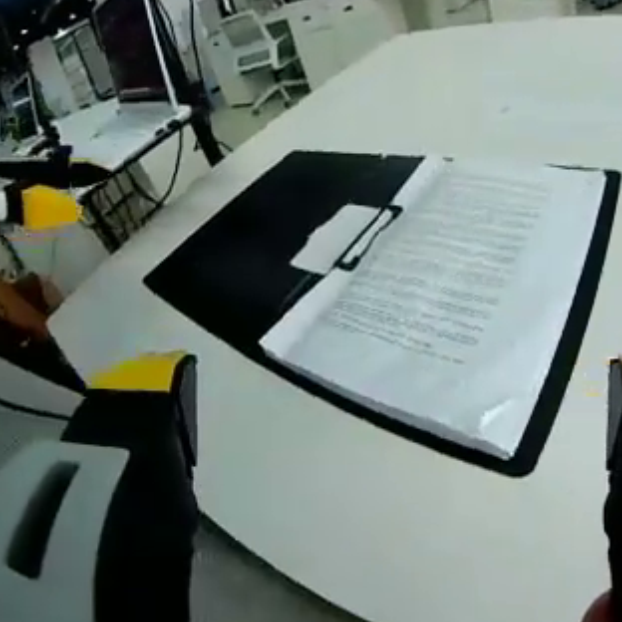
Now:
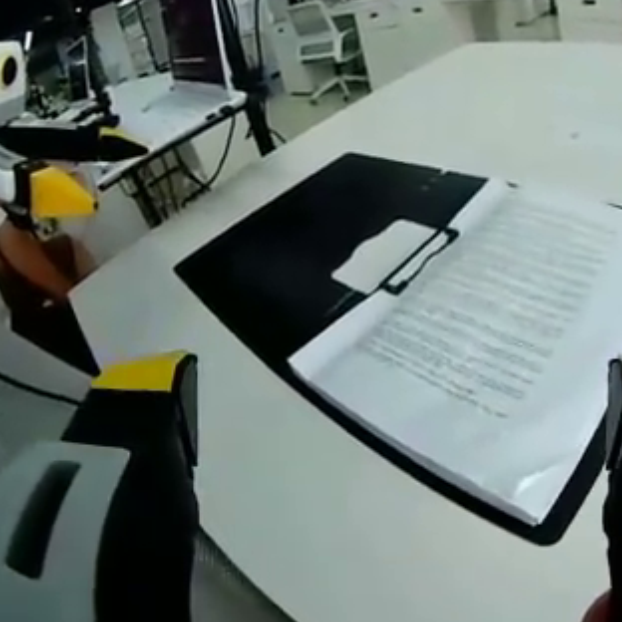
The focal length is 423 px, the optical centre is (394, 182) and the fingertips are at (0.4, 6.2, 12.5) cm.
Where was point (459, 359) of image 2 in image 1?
[414, 318]
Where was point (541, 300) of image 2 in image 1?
[483, 256]
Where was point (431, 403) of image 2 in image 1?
[393, 360]
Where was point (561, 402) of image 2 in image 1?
[513, 343]
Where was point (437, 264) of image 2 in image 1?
[385, 238]
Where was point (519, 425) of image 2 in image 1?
[476, 368]
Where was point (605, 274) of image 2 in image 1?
[542, 226]
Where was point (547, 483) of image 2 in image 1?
[509, 416]
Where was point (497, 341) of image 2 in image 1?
[447, 297]
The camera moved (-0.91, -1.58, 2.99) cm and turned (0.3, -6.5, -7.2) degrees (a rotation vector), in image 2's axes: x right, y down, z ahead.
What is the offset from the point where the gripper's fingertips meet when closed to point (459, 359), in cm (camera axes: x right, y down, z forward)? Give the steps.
Same point in image 1: (414, 318)
Lens distortion: too large to triangulate
Depth by eye ≈ 27.6 cm
Right of the camera ≈ 4.6 cm
Down from the camera ≈ 12.4 cm
From the fingertips = (right, down, depth) − fingertips = (4.6, 12.4, 27.6) − (0.4, 6.2, 12.5) = (4.2, 6.2, 15.1) cm
Is that point where the fingertips would close? no
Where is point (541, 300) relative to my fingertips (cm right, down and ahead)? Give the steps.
Same point in image 1: (483, 256)
Lens distortion: too large to triangulate
Depth by eye ≈ 30.7 cm
Right of the camera ≈ 11.5 cm
Down from the camera ≈ 9.1 cm
From the fingertips = (right, down, depth) − fingertips = (11.5, 9.1, 30.7) − (0.4, 6.2, 12.5) = (11.1, 2.9, 18.2) cm
Is that point where the fingertips would close? no
